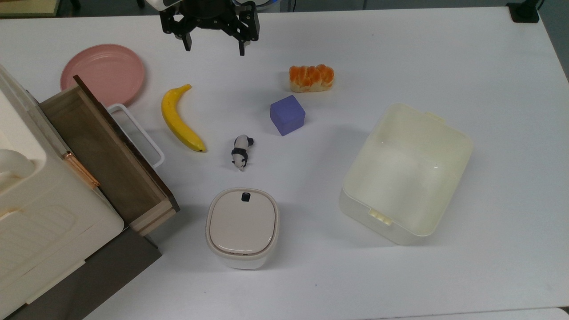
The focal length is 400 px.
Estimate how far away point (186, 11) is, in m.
0.560
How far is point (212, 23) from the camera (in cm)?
59.7
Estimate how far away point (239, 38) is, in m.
0.635
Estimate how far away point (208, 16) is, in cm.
55.9
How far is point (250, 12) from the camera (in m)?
0.589
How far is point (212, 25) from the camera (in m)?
0.613
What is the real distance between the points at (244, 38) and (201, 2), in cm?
11.4
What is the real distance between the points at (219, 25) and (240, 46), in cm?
6.4
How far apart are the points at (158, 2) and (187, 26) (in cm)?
12.9
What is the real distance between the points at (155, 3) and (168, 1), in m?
0.017
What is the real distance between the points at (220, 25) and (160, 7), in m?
0.124
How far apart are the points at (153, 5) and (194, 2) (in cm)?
6.9
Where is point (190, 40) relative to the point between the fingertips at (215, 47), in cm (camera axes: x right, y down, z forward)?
-4.3, -1.1, -0.8
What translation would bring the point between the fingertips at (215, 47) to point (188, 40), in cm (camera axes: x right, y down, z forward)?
-4.3, -0.6, -2.0
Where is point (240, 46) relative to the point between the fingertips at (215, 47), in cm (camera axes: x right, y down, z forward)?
4.5, 0.6, -2.8
